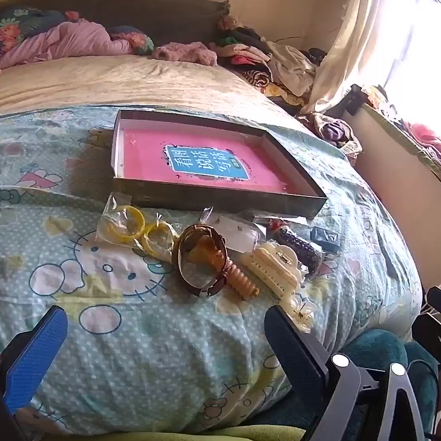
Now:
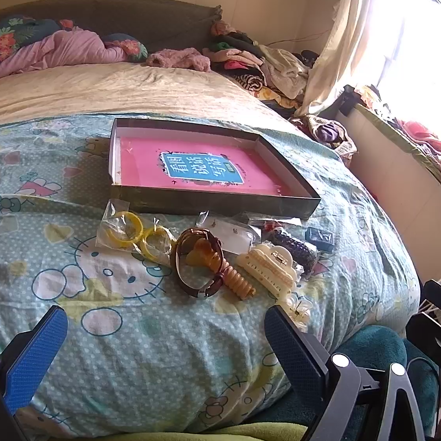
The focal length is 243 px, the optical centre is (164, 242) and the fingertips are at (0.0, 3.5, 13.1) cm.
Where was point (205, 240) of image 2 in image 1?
[208, 237]
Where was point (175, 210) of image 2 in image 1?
[179, 206]
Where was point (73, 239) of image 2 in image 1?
[73, 233]
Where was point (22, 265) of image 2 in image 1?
[20, 259]
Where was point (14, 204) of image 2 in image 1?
[13, 196]
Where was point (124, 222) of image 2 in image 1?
[125, 217]
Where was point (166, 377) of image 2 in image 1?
[164, 378]
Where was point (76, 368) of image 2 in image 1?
[72, 366]
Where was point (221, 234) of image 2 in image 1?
[226, 231]
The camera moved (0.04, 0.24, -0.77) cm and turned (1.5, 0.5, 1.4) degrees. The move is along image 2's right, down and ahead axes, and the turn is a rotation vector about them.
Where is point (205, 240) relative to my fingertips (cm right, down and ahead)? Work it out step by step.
Same point in image 1: (208, 237)
Lens distortion: small
Without the rotation = (208, 237) rotated by (-1.5, -0.5, -1.4) degrees = (206, 242)
Parallax in y = 242 - 240 = 2 px, too small to triangulate
Depth ≈ 24.8 cm
Right of the camera = (x - centre x) * depth / focal length = (205 - 164) * 24.8 / 243 = 4.2 cm
Down from the camera = (y - centre y) * depth / focal length = (240 - 242) * 24.8 / 243 = -0.2 cm
From the fingertips = (right, down, depth) - fingertips = (4.2, -0.2, 24.8) - (0.0, 3.5, 13.1) = (4.2, -3.7, 11.7) cm
Is that point where the fingertips would close? no
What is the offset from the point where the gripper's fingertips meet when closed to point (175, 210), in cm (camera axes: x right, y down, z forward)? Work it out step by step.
Same point in image 1: (179, 206)
Lens distortion: small
Without the rotation = (179, 206) rotated by (-1.5, -0.5, -1.4) degrees = (176, 212)
Parallax in y = 212 - 210 = 2 px, too small to triangulate
Depth ≈ 27.9 cm
Right of the camera = (x - centre x) * depth / focal length = (175 - 164) * 27.9 / 243 = 1.3 cm
Down from the camera = (y - centre y) * depth / focal length = (210 - 242) * 27.9 / 243 = -3.7 cm
From the fingertips = (right, down, depth) - fingertips = (1.3, -3.7, 27.9) - (0.0, 3.5, 13.1) = (1.3, -7.2, 14.8) cm
Is that point where the fingertips would close? no
